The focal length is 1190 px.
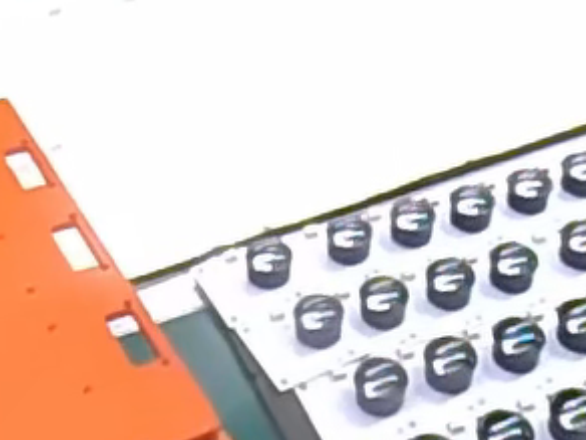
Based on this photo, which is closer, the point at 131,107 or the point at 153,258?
the point at 153,258

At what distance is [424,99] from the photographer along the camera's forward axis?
0.691 metres

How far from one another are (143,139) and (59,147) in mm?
47

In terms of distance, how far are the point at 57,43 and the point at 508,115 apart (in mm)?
274

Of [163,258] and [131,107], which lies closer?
[163,258]

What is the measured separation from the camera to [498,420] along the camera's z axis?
1.619ft

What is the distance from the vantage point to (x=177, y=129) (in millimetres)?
674

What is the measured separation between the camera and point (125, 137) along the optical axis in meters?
0.665

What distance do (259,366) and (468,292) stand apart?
0.351ft

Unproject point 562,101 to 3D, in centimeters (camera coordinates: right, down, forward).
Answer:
(15.3, -6.8, 68.5)

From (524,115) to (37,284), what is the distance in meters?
0.306

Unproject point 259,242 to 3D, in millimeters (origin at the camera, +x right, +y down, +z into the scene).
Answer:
(-16, 10, 581)

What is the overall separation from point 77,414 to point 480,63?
0.370 metres

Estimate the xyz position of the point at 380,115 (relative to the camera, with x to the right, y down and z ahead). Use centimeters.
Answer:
(5.0, -6.0, 68.1)

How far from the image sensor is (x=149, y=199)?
626 mm

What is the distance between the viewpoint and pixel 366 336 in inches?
21.52

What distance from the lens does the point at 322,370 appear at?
20.97 inches

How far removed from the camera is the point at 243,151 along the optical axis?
661 millimetres

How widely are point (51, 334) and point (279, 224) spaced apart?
160 mm

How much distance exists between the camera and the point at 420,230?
59.2 cm
